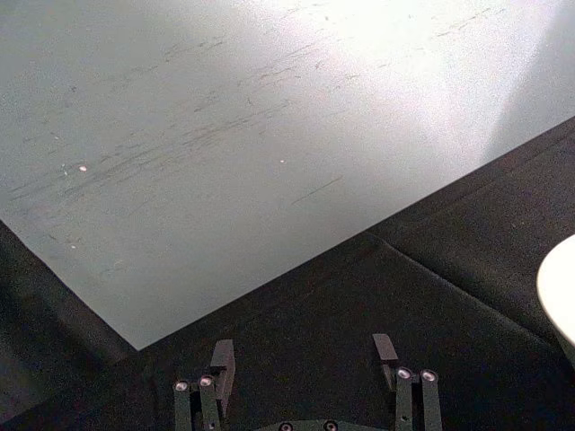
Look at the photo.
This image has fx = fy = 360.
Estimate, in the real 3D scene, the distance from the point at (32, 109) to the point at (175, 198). 259 mm
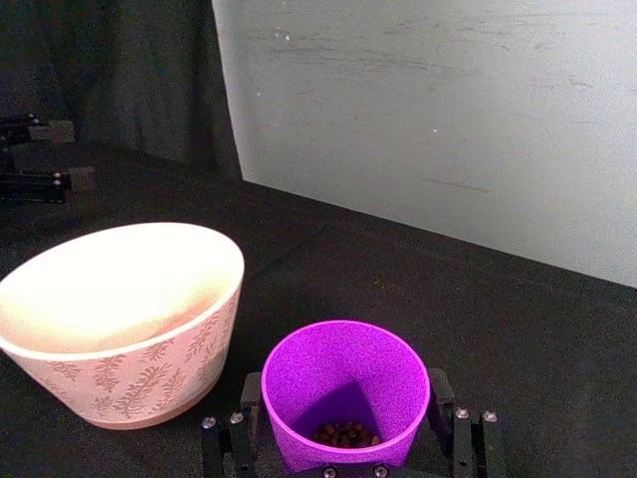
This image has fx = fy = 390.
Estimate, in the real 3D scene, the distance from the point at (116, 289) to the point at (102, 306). 15 mm
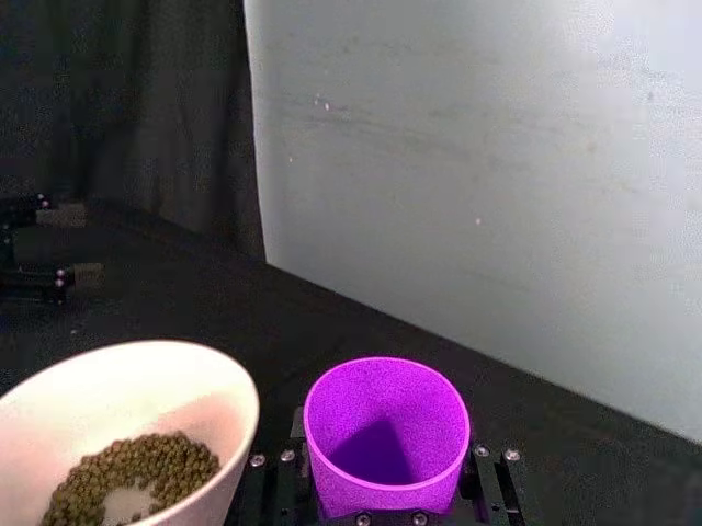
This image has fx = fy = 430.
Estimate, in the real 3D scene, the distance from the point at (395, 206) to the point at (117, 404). 596 mm
